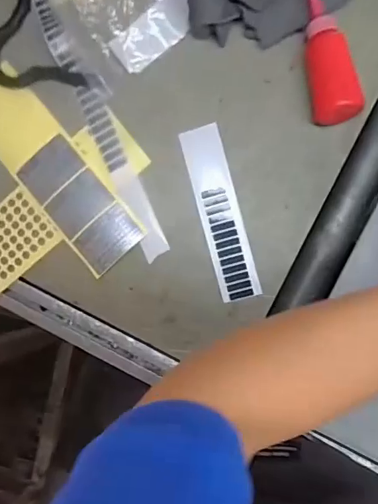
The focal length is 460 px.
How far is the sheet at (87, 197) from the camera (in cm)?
54.4
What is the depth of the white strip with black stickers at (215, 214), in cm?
52.5
